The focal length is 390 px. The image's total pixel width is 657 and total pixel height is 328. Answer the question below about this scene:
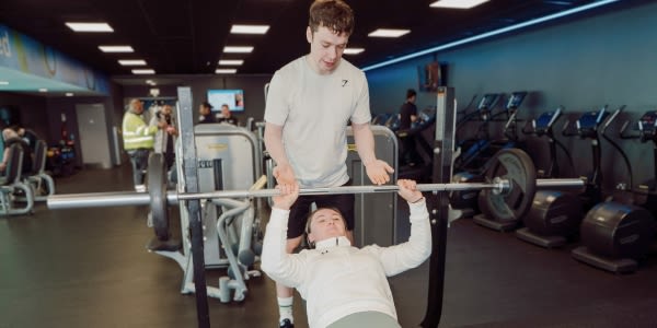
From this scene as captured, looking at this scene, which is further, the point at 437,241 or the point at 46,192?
the point at 46,192

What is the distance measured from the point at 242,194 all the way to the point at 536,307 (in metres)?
2.02

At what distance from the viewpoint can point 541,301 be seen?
245cm

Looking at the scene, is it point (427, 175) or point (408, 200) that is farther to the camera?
point (427, 175)

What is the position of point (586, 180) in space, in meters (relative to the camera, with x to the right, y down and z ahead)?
(2.69, 0.18, 4.04)

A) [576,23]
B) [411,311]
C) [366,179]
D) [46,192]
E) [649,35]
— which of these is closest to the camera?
[411,311]

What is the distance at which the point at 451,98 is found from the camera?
1.56 meters

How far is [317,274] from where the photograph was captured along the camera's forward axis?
4.37ft

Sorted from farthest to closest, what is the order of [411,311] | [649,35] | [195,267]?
[649,35] → [411,311] → [195,267]

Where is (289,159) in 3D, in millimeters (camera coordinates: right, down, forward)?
(-165, -21, 1642)

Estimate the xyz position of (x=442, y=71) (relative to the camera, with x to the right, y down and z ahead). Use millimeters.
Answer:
(2171, -1756, 7359)

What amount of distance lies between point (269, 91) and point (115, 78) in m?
11.4

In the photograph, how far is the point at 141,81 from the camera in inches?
472

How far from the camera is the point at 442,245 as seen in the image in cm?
166

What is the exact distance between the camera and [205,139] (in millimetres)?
2793

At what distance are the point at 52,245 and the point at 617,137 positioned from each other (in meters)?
5.89

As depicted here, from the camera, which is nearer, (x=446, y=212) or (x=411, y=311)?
(x=446, y=212)

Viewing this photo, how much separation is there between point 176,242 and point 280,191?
5.27ft

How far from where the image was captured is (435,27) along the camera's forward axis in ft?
18.2

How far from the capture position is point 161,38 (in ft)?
19.1

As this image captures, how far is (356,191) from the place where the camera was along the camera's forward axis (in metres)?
1.39

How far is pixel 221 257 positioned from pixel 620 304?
2.71 m

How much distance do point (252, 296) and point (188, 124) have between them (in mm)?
1586
